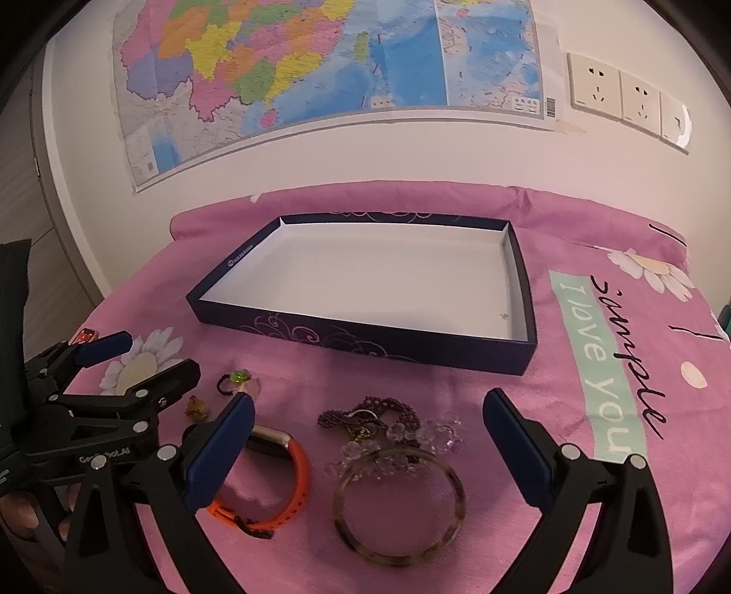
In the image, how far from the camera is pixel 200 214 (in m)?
0.491

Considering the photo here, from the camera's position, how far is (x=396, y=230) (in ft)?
1.048

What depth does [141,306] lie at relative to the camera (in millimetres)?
304

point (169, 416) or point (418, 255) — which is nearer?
point (169, 416)

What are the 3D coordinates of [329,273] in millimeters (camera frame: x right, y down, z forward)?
(-39, -44, 283)

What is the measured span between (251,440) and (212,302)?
13.9cm

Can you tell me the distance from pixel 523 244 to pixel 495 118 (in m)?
0.182

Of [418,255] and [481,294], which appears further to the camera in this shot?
[418,255]

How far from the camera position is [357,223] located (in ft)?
1.092

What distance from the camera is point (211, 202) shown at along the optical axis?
493mm

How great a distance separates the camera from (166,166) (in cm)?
45.2

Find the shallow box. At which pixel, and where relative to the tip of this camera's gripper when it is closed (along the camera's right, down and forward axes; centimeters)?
(366,293), offset (-0.2, -5.7, 12.1)

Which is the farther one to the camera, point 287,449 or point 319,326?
point 319,326

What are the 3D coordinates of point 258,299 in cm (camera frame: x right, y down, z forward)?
(-11.0, -1.7, 26.7)

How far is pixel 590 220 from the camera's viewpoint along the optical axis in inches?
11.60

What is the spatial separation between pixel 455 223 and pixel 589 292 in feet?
0.543

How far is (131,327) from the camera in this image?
10.57 inches

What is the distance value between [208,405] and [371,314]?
14.8 centimetres

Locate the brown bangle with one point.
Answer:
[399, 505]
